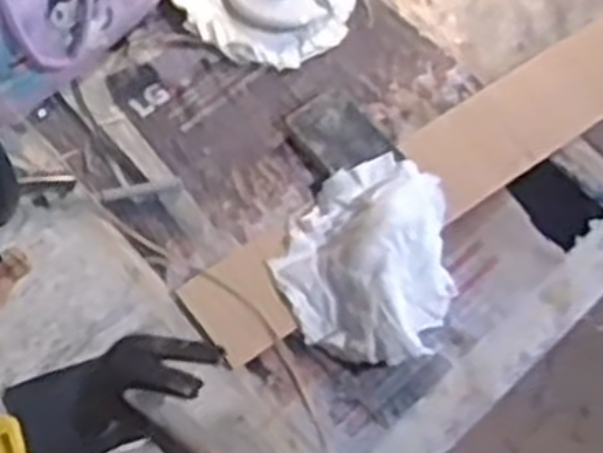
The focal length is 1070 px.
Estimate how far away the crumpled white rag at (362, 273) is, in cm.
86.3
